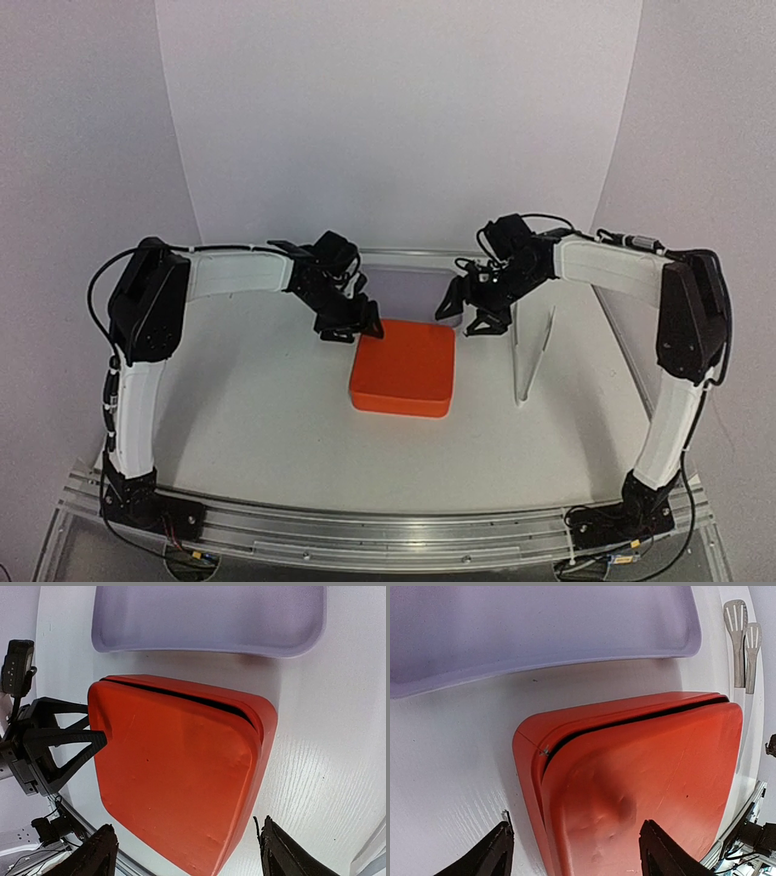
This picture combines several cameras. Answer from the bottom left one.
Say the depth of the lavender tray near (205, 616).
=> about 183 mm
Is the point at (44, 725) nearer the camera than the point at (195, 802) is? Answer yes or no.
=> no
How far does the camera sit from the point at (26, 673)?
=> about 155 mm
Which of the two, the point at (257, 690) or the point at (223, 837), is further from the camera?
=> the point at (257, 690)
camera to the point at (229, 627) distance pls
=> about 173 mm
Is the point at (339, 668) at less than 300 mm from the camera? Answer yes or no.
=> yes
